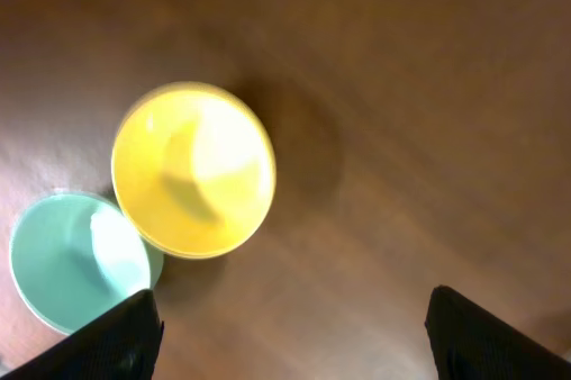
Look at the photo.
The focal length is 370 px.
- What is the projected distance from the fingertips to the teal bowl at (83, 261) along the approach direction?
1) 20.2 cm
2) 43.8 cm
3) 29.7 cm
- 1
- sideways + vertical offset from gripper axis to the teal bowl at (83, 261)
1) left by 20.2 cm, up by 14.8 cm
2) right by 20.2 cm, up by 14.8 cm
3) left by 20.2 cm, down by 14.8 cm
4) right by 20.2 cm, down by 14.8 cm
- 3
